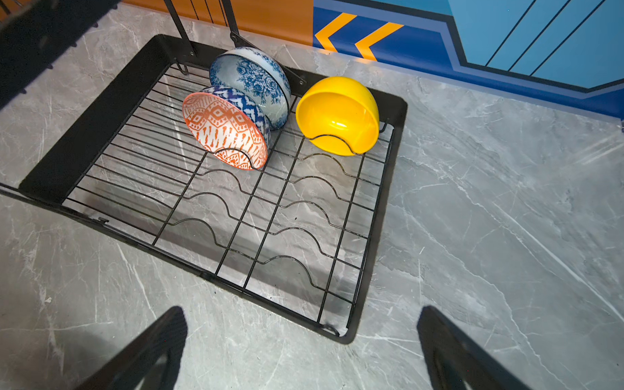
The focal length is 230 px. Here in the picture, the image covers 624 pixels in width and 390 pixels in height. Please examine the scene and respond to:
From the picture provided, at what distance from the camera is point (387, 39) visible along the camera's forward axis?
1.380ft

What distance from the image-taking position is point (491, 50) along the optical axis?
1.264 ft

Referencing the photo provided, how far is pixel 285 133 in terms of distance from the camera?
36.7 cm

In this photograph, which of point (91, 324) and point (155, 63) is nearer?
point (91, 324)

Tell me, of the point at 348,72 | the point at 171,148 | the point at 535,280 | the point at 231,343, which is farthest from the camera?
the point at 348,72

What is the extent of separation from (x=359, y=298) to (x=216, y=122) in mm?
285

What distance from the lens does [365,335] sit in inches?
10.69

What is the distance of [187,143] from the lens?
0.331 meters

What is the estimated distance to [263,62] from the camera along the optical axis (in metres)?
0.270

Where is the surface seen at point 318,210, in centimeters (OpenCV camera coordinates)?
(0.8, 2.0, 32.1)

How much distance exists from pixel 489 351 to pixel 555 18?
43.0 cm

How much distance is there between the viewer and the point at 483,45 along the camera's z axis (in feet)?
1.254

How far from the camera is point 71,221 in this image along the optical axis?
315 mm

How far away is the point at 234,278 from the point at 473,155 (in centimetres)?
38.8

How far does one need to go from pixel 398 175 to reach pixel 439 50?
0.806 ft

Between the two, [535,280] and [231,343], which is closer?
[231,343]

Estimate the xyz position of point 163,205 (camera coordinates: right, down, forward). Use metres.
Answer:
(-0.213, 0.014, 0.322)

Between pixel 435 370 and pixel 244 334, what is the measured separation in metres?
0.238

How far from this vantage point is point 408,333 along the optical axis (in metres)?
0.273

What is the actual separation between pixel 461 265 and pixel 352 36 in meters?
0.409

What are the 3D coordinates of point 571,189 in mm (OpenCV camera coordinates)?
(373, -8, 341)

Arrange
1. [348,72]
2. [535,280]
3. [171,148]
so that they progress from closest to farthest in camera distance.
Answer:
1. [535,280]
2. [171,148]
3. [348,72]

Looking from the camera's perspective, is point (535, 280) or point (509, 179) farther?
point (509, 179)
